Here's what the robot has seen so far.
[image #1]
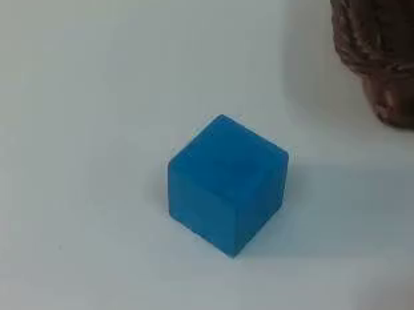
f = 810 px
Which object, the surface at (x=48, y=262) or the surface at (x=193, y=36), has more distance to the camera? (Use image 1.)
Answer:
the surface at (x=193, y=36)
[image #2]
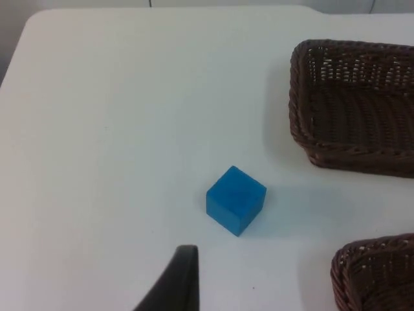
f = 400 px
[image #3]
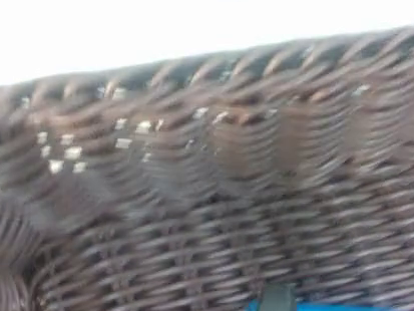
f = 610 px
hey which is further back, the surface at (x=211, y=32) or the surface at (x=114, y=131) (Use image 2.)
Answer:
the surface at (x=211, y=32)
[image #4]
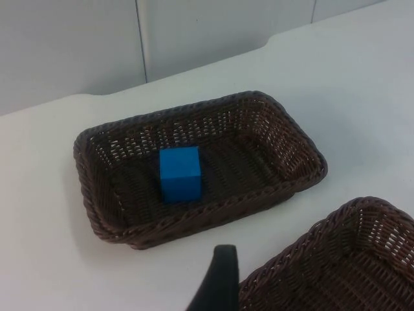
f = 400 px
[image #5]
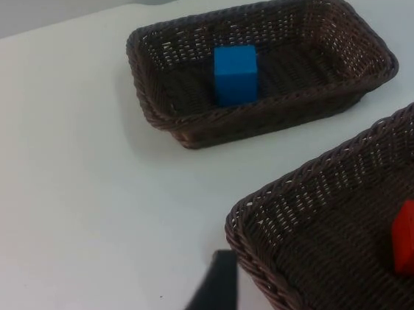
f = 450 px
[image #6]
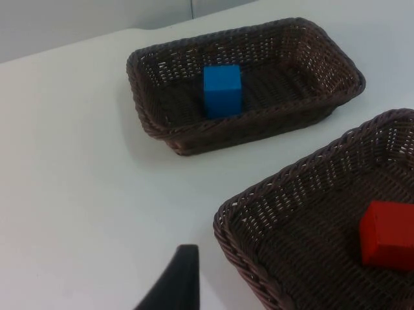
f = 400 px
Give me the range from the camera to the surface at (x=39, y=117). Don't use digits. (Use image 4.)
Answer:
sixty-five centimetres
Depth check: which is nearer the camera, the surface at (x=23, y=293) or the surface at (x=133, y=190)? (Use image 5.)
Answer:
the surface at (x=23, y=293)
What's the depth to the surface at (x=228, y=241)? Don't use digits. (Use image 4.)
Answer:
fifty centimetres
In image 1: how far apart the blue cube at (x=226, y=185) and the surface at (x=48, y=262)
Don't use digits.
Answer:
eleven centimetres
